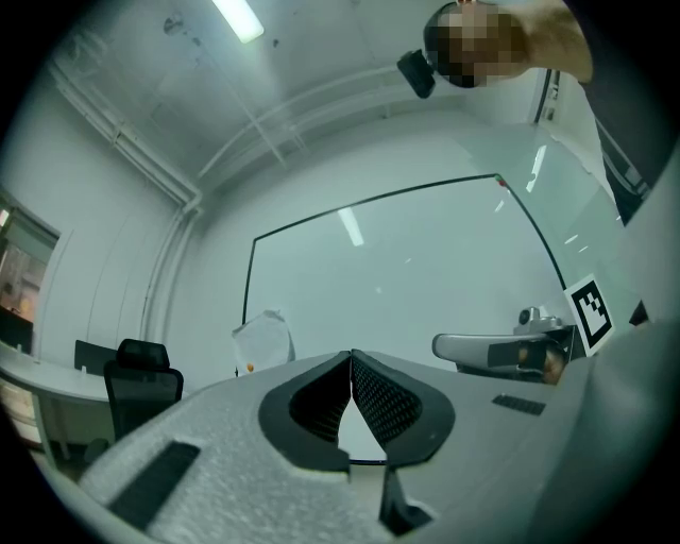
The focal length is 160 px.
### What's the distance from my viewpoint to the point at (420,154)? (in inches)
The point at (420,154) sits about 42.9 inches away.

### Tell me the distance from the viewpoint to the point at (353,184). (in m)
Depth: 1.168 meters.

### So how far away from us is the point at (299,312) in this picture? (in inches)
Estimated at 20.9 inches.

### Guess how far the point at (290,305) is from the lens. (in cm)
Maybe 55.1 centimeters.

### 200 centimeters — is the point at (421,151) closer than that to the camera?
yes

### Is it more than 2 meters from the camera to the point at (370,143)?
no

